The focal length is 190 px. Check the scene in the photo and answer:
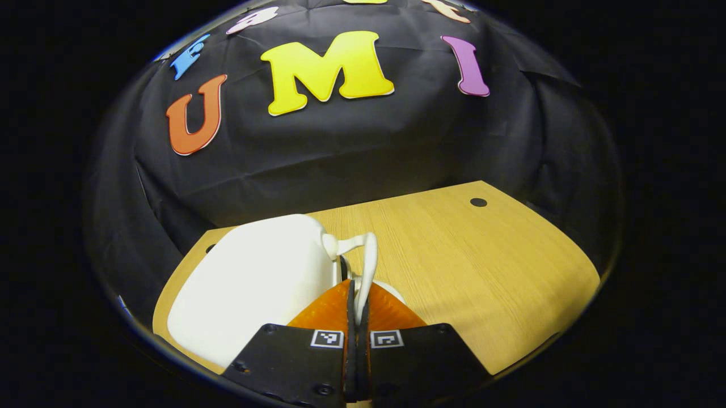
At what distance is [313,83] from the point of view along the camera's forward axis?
0.352 m

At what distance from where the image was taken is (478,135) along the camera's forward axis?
0.456 metres

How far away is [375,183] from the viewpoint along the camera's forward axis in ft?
1.685

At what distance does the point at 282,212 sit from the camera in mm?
523

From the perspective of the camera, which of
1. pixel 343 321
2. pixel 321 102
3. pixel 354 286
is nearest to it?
pixel 343 321

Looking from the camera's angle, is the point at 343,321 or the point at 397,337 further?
the point at 343,321

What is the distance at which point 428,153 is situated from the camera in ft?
1.571

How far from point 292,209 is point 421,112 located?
0.498m

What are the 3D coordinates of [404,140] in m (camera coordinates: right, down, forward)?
(0.118, -0.204, 0.454)

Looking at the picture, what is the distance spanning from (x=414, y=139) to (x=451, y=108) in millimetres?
173

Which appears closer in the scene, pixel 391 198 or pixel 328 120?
pixel 328 120

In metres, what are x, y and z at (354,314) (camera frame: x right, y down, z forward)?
(-0.005, 0.074, 0.090)

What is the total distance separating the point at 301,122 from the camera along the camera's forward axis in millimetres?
401

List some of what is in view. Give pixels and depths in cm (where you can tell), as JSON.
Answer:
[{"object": "wooden table", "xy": [482, 266], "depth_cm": 25.1}, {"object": "small white suitcase", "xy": [256, 283]}]

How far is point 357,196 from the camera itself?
53.0cm

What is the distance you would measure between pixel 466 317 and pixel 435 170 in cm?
46.2

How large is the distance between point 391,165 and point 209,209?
64.9 centimetres

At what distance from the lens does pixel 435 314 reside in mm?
192
